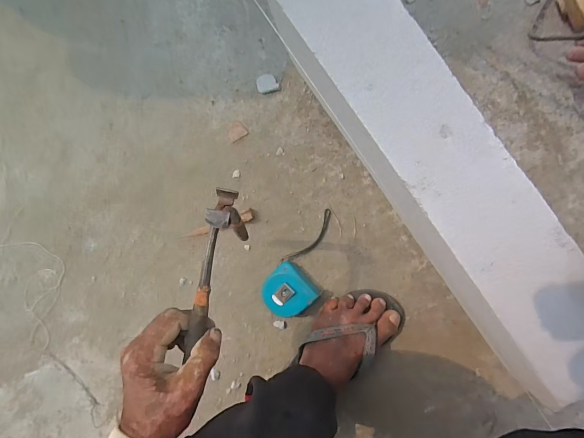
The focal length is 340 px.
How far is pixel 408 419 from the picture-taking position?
0.556 metres

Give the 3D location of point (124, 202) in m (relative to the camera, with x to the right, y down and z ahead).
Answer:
(-0.305, -0.029, 0.628)

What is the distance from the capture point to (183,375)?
30.5 centimetres

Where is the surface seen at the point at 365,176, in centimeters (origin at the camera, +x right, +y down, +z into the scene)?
(11.7, -6.9, 55.1)

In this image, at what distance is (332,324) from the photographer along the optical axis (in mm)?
535

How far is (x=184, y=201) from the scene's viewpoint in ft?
1.983

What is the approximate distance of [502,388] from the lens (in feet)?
1.733

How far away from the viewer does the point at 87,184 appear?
0.637 m

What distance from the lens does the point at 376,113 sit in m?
0.351

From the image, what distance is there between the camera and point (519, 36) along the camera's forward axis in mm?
506

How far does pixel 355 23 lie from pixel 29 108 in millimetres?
636

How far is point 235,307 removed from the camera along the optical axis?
0.599 m

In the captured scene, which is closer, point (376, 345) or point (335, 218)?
point (376, 345)

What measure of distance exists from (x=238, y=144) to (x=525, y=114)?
443 millimetres

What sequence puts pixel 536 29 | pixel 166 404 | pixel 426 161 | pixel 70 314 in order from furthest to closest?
pixel 70 314 → pixel 536 29 → pixel 426 161 → pixel 166 404

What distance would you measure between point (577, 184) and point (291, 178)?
422mm

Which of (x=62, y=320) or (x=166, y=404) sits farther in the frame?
(x=62, y=320)

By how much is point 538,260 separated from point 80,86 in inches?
29.71

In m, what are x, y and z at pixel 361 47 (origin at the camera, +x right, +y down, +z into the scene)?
(0.071, -0.176, 0.353)

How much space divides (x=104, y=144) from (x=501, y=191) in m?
0.633

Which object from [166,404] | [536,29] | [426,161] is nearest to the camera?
[166,404]

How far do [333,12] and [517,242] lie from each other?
29.8 cm

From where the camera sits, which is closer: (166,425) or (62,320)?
(166,425)
